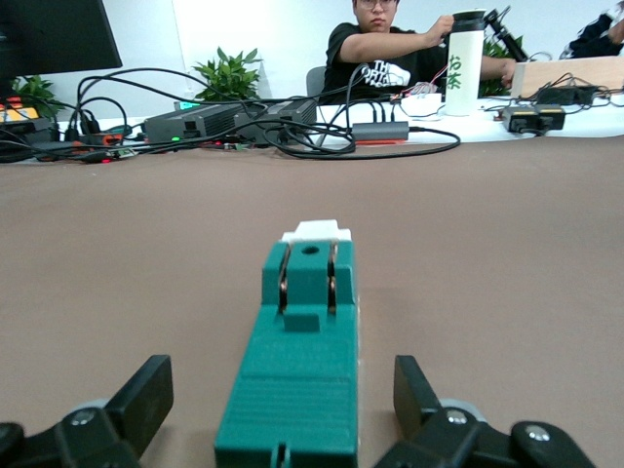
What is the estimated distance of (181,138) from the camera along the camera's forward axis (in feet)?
2.31

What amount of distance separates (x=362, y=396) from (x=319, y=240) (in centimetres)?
7.9

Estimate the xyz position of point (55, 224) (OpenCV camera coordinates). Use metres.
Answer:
(-0.264, -0.014, 0.381)

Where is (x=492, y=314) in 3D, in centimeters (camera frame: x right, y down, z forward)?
(9.8, 4.2, 20.6)

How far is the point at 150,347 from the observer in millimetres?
202

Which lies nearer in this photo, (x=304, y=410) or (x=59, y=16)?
(x=304, y=410)

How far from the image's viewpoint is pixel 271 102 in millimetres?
799

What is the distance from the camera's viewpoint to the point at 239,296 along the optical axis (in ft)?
0.79

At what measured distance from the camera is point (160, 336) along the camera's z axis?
209 mm

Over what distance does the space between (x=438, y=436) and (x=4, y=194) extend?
1.988 feet

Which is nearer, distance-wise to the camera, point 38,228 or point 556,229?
point 556,229

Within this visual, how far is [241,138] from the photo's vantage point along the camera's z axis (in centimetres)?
64.8

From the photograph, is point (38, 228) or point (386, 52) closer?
point (38, 228)

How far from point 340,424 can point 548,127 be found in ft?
2.35

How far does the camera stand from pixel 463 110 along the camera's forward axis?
0.88 metres

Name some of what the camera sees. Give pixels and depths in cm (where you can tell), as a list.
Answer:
- dark monitor [54, 33]: 72.4 cm
- seated person [390, 50]: 142.2 cm
- white bottle [465, 58]: 83.5 cm
- white wall [274, 29]

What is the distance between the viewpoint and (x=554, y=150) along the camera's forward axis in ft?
1.65

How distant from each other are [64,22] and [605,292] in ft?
3.04
